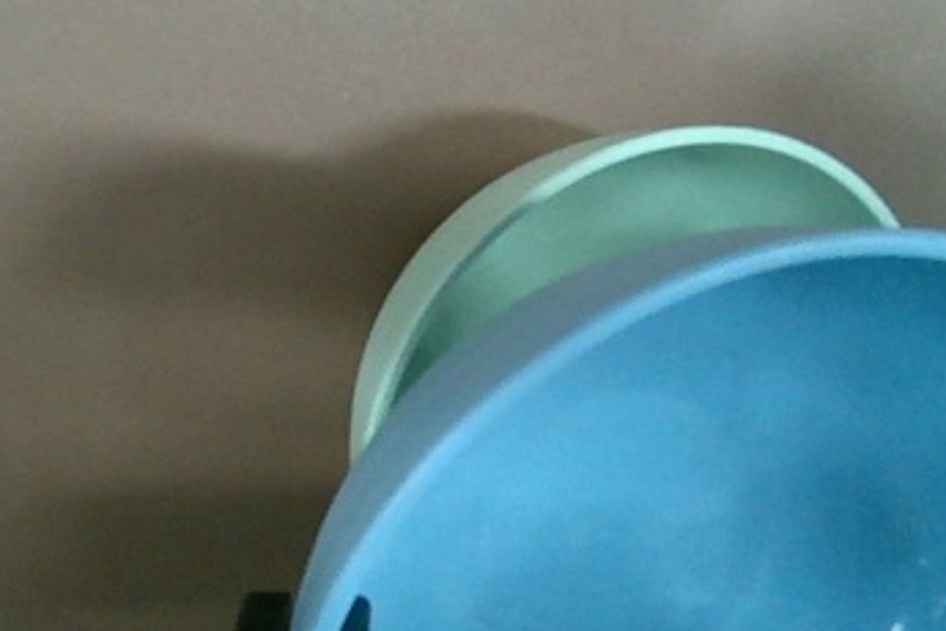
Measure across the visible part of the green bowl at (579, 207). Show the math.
True span ~ 9.3 cm
Edge pixels: (366, 344), (814, 150)
Span in pixels = sqrt((814 - 366)**2 + (344 - 150)**2) = 488 px
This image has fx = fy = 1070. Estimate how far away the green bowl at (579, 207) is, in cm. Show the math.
Depth = focal length * true span / span in pixels = 1070 * 9.3 / 488 = 20.4 cm
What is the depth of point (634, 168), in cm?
20.9
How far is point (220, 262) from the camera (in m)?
0.229
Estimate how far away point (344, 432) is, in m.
0.248
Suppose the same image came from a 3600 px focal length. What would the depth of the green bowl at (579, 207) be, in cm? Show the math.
Depth = focal length * true span / span in pixels = 3600 * 9.3 / 488 = 68.6 cm
